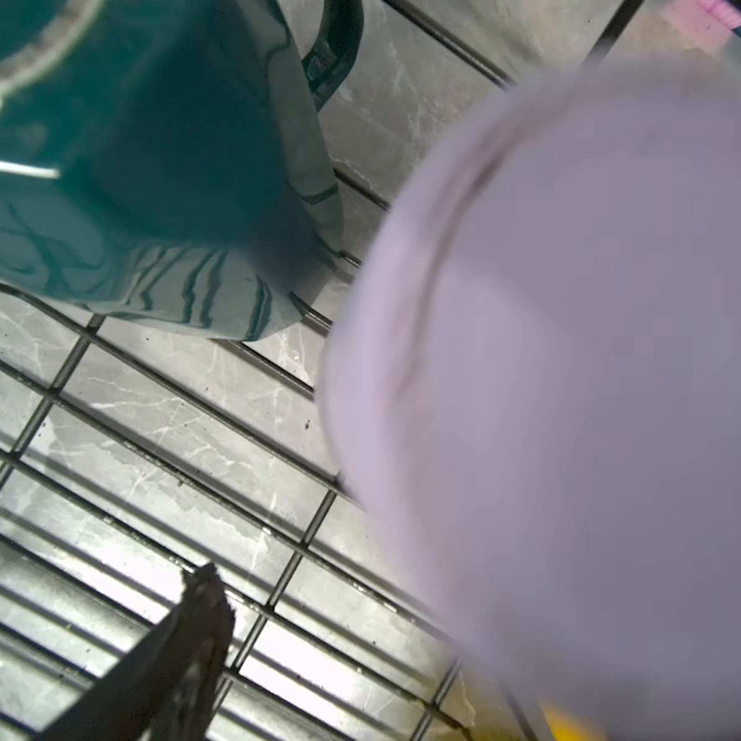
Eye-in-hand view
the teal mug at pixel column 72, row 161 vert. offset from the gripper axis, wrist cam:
8.5 cm up
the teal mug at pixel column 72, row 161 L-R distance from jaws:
4.0 cm left
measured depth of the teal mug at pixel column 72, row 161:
5.1 cm
